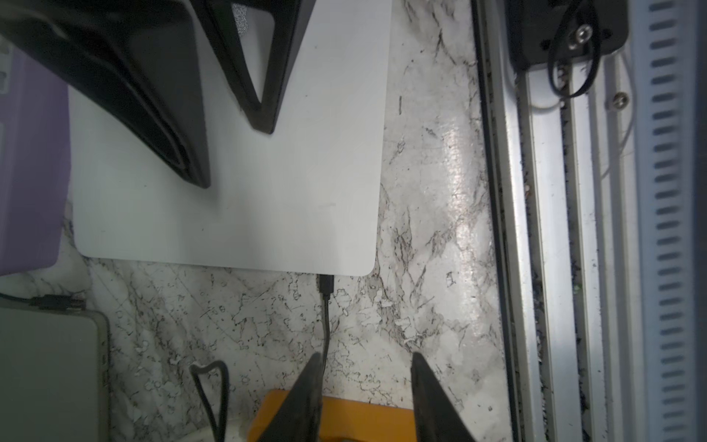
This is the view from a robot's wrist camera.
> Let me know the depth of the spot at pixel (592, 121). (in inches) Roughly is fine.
roughly 7in
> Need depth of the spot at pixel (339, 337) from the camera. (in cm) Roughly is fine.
roughly 19cm
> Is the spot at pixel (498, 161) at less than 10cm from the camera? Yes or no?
no
